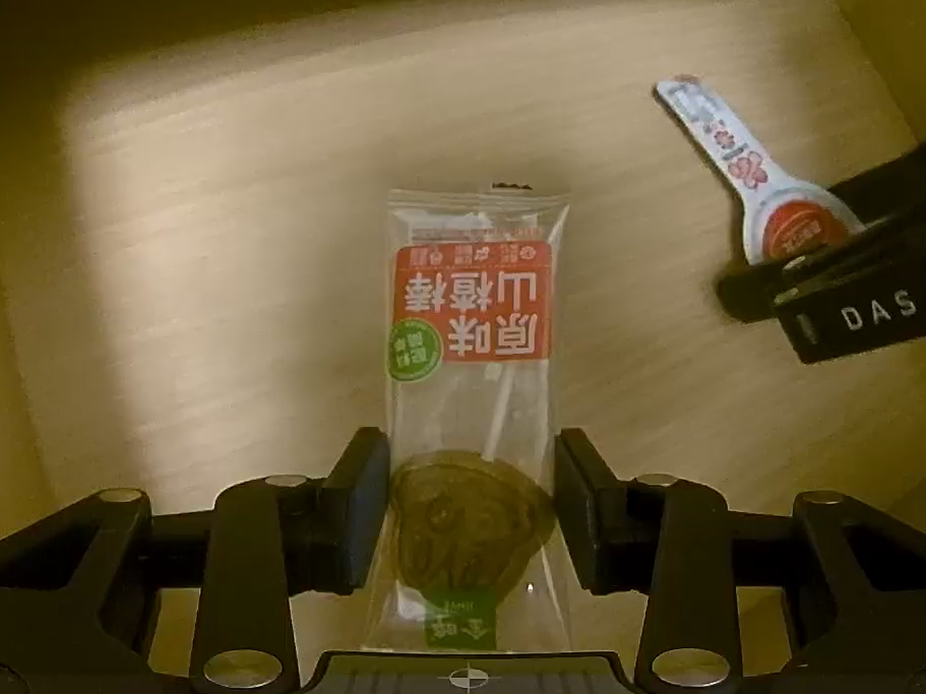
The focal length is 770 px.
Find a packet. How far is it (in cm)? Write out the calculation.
Position in the image: (460, 577)
Edges: (386, 420), (551, 420)
Size in pixels = 551 - 386 = 165 px
Physical size ≈ 2.8 cm
Depth = focal length * physical size / size in pixels = 770 * 2.8 / 165 = 13.1 cm
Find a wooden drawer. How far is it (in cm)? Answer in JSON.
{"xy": [94, 214], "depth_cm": 18.9}
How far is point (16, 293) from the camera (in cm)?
17.8
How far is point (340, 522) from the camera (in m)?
0.10
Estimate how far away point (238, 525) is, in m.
0.09
